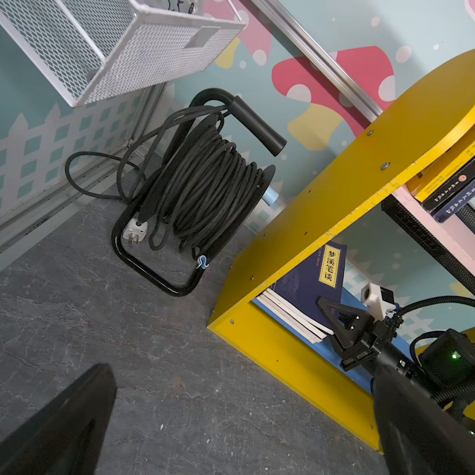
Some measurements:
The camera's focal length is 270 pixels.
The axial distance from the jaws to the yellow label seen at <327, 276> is 34.2 centimetres.
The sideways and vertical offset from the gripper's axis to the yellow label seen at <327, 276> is 16.3 centimetres right and 20.5 centimetres down.
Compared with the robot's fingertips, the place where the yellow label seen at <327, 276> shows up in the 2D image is higher.
